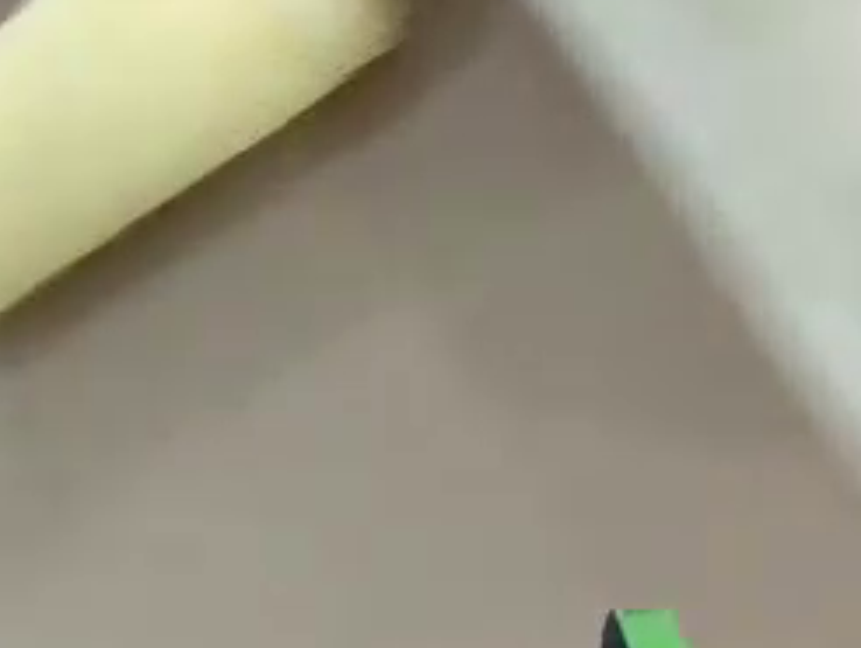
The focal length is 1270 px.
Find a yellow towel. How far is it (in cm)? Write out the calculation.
Pixel: (89, 92)
Endpoints: (18, 11), (160, 206)
Span in the image = sqrt((160 - 18)^2 + (206 - 11)^2) = 241 px
True span: about 7.5 cm
Distance = focal length * true span / span in the image = 1270 * 7.5 / 241 = 39.5 cm
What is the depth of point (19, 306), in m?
0.443
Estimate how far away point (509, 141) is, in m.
0.383
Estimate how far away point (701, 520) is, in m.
0.342
